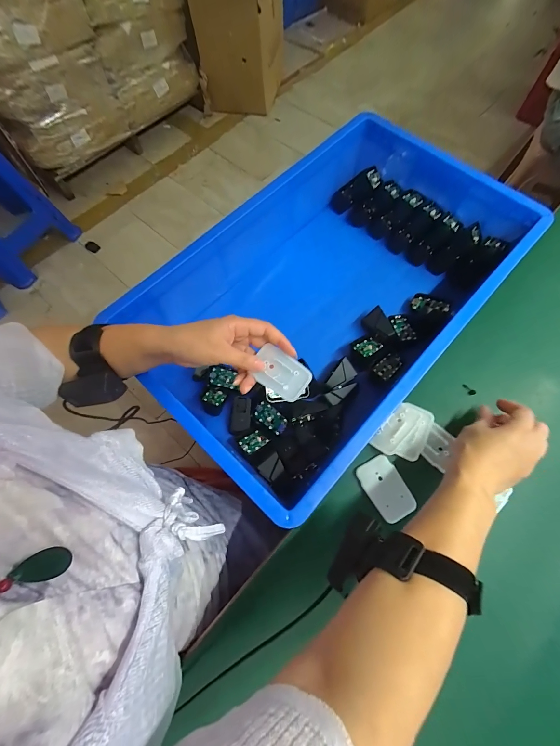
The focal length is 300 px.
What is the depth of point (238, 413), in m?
0.508
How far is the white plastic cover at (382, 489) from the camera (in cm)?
36.1
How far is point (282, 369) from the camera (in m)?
0.344
